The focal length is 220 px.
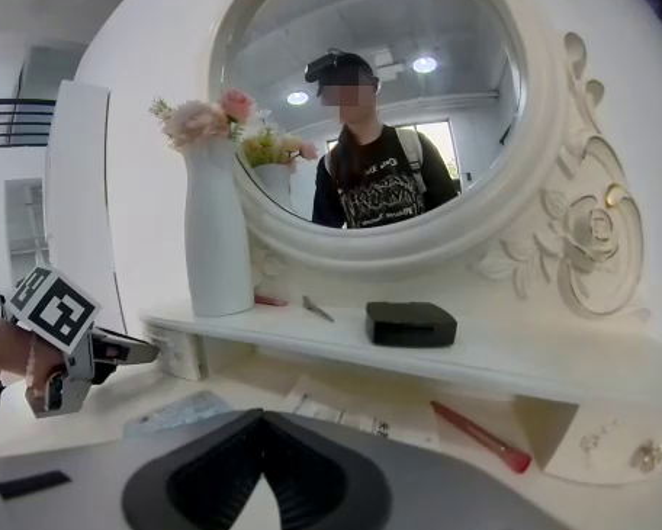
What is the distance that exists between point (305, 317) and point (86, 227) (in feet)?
3.29

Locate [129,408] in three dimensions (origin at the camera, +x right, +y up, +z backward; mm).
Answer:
(-225, -161, -147)

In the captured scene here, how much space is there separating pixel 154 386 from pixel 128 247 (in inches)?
31.66

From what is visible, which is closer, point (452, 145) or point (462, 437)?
point (462, 437)

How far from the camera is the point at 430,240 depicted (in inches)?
8.91

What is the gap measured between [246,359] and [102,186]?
3.323 feet

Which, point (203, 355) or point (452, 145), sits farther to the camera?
point (452, 145)

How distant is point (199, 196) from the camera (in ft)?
0.79

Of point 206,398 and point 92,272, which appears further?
point 92,272

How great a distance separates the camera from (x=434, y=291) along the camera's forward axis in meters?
0.24

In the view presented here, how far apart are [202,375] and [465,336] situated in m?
0.31

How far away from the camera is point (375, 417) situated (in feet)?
0.61

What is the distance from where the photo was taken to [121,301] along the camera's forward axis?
676mm

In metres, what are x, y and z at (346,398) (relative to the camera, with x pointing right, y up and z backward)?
(0.023, -0.144, -0.215)

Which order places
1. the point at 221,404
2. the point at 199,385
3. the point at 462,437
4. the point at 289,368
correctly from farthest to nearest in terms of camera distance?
the point at 289,368 > the point at 199,385 > the point at 221,404 > the point at 462,437

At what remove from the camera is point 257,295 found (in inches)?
12.55

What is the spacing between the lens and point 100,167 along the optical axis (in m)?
0.60

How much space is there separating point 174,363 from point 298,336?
0.21 meters

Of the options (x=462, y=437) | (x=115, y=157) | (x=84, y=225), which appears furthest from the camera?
(x=115, y=157)

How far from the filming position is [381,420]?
18.2 cm

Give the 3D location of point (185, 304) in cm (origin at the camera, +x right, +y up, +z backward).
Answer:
(-25.9, -6.4, -33.0)

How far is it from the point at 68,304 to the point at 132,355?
0.11 metres

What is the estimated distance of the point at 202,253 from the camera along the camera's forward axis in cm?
23.7
